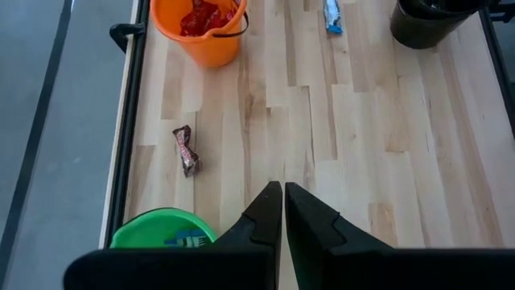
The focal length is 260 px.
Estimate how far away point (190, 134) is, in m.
0.504
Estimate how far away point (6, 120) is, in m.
1.545
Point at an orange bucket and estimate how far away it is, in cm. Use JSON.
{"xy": [212, 48], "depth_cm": 46.4}
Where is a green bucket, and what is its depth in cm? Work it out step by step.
Pixel: (154, 226)
Endpoints: (116, 230), (207, 224)
Size in pixels = √((207 − 116)² + (230 − 224)²) = 91 px
True size ≈ 12.0 cm
Depth = focal length × true size / size in pixels = 260 × 12.0 / 91 = 34.3 cm
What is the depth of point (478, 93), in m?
0.493
